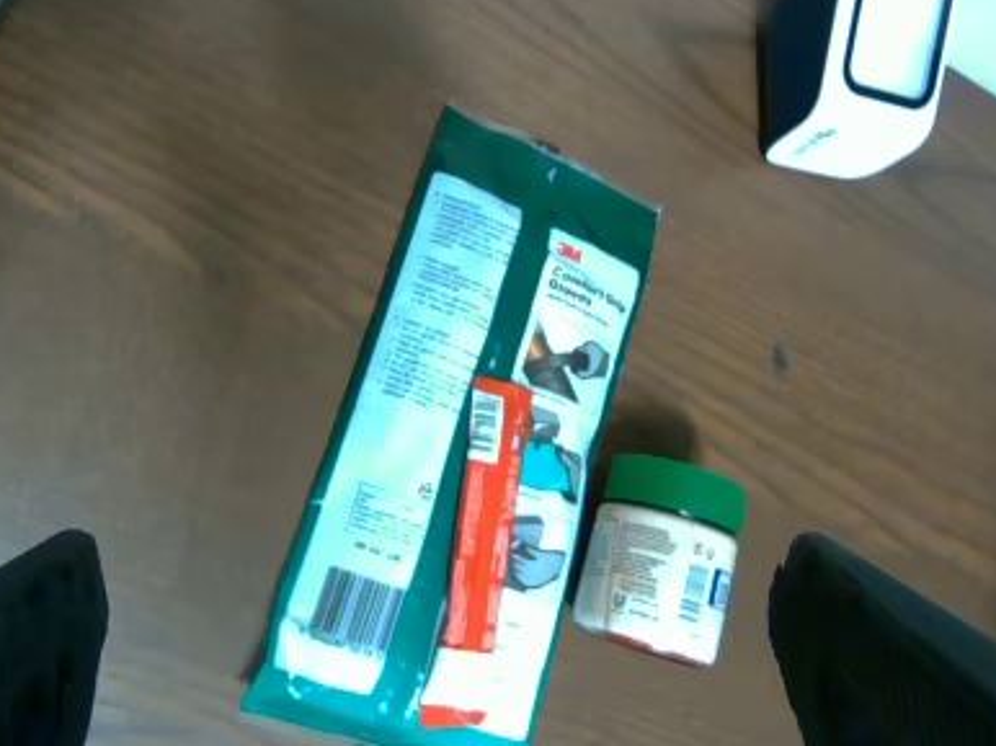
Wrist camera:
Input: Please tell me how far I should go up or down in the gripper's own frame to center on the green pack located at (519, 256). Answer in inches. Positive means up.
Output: -4.2
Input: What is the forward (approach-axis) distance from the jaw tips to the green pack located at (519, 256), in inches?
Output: 12.7
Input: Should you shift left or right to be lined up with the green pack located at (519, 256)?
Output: right
